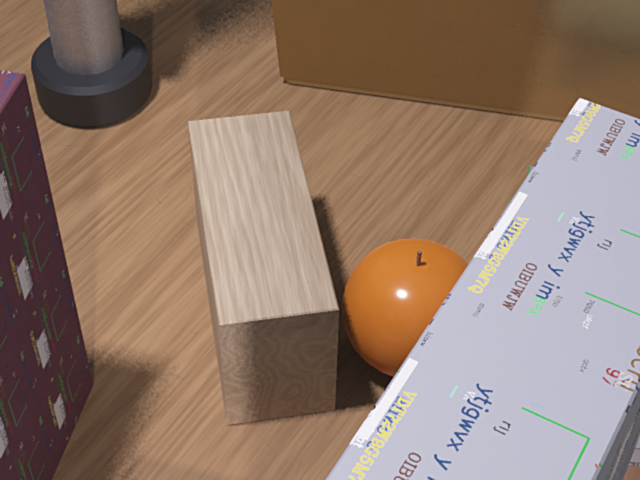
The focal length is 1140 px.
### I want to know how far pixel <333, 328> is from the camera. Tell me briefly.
It's roughly 57.1cm from the lens.

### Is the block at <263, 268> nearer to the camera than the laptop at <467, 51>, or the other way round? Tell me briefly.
The nearer one is the block.

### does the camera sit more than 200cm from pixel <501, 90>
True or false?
false

